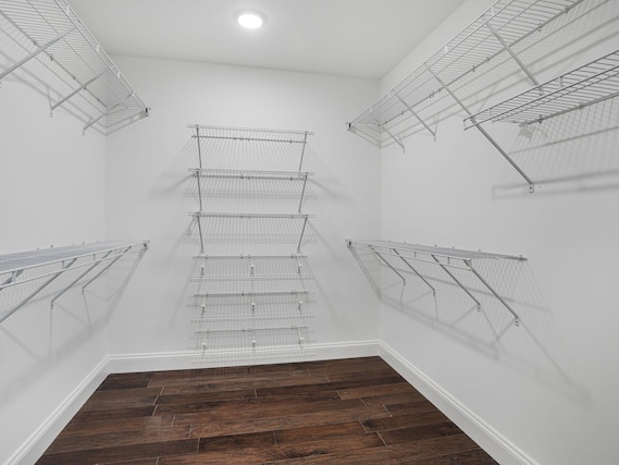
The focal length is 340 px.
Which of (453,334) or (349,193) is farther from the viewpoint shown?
(349,193)

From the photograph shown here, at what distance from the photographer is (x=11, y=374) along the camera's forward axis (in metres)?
1.41

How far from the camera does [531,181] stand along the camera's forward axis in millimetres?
1454

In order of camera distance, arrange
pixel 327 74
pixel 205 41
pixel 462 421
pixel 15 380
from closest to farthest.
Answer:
pixel 15 380 < pixel 462 421 < pixel 205 41 < pixel 327 74

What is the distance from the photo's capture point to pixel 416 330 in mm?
2372

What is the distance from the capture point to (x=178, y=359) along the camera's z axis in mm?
2549

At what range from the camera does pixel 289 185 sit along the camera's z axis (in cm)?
273

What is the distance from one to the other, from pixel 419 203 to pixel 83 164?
2206 mm

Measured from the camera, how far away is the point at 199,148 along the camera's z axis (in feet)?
8.29

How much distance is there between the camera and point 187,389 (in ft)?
7.41

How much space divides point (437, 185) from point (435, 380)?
1.23 m

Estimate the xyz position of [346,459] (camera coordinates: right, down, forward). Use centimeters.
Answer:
(18, 109, 162)

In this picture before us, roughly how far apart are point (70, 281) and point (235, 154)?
1397 millimetres

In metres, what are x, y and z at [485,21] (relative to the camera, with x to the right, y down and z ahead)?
(0.69, -0.83, 1.33)

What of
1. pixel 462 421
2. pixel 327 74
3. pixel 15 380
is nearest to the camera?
pixel 15 380

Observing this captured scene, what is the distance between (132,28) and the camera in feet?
6.95

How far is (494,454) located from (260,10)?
264 cm

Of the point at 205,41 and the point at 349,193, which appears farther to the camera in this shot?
the point at 349,193

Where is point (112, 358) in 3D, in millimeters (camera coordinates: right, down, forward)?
(-1451, 929, 2459)

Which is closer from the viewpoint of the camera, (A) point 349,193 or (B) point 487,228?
(B) point 487,228

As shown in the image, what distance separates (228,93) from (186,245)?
1.23 meters

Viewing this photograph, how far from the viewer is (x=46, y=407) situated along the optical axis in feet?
5.44

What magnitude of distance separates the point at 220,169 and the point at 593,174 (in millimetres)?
2212
